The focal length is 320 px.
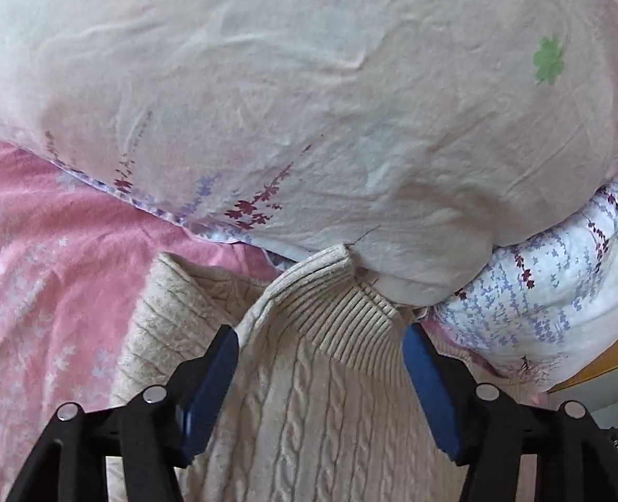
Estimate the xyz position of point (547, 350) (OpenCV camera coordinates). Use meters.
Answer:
(0.286, 0.121, 0.295)

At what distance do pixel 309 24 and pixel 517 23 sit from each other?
0.078m

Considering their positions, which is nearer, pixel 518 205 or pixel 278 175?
pixel 278 175

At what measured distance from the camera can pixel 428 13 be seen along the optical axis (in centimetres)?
7.7

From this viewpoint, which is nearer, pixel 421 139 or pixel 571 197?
pixel 421 139

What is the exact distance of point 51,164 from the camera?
147mm

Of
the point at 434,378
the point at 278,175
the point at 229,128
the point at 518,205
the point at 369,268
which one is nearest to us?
the point at 434,378

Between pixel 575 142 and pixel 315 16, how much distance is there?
15.3cm

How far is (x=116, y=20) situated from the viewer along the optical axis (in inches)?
2.70

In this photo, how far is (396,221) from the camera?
0.501 ft

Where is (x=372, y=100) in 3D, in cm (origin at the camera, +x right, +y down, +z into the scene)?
(2.1, -5.1, 9.9)

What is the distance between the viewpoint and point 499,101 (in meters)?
0.100

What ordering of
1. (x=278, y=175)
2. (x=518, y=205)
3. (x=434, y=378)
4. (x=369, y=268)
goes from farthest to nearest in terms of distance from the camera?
(x=369, y=268) → (x=518, y=205) → (x=278, y=175) → (x=434, y=378)

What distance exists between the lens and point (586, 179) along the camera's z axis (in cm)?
15.5

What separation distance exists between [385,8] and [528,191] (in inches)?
5.08

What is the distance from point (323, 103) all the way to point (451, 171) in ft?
0.207

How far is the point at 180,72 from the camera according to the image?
87 millimetres

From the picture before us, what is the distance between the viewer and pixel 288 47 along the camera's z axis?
3.32 inches

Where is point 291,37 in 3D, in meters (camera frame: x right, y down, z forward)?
(-0.006, -0.065, 0.082)

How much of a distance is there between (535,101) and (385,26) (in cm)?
7.6

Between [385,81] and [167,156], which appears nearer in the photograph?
[385,81]

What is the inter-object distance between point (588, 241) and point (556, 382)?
0.925 feet

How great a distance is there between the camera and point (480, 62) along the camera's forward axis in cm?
8.9
